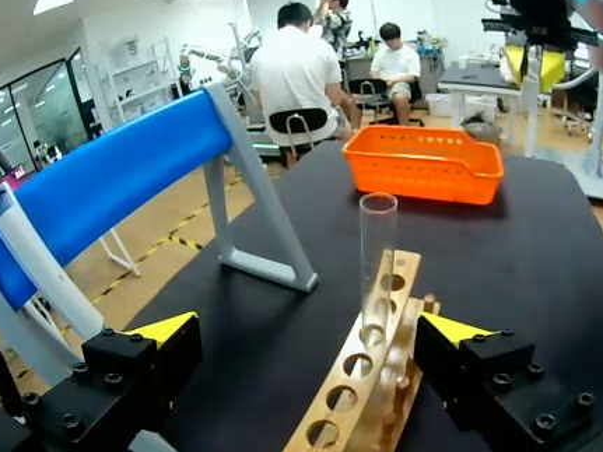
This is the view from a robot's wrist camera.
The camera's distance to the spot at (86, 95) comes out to 4.0 m.
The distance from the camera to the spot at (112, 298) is 1.6 m.
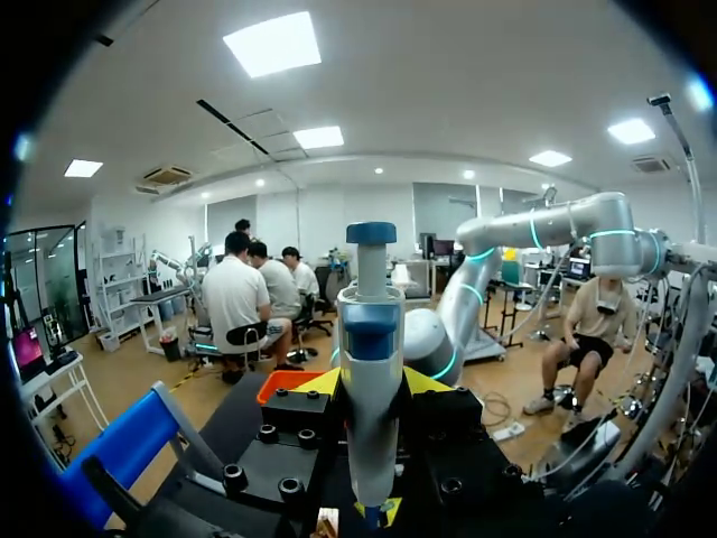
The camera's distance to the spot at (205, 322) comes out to 2.4 m.
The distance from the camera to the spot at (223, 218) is 5.0 m.
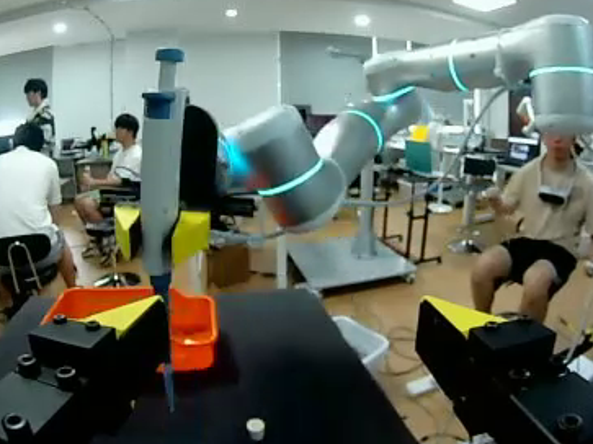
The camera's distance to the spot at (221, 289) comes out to 2.3 m.
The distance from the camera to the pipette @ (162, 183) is 0.2 m.
